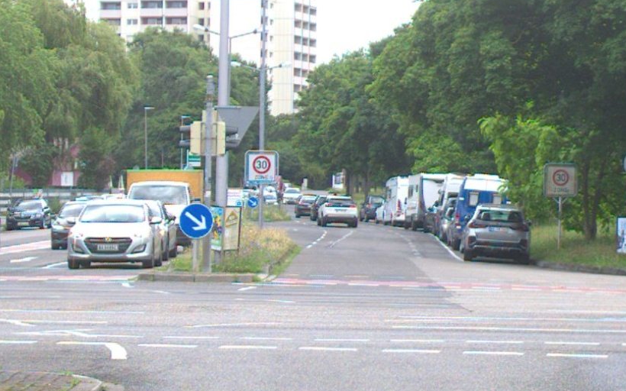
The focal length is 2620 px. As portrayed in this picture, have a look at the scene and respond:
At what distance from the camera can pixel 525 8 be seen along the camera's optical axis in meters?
70.1

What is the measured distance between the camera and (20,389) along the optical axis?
18.1 m

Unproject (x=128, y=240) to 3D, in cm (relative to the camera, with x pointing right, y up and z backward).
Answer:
(-381, -93, -5410)

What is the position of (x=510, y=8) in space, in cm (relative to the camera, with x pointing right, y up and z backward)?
(504, 474, -6685)

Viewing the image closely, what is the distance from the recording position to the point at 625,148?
68.2 m

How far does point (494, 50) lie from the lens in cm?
6717

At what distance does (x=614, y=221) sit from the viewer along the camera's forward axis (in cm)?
7942

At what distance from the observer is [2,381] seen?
18.0m

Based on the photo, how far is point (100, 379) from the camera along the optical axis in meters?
19.2

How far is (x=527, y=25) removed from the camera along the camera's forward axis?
221 feet

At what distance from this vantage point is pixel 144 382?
759 inches
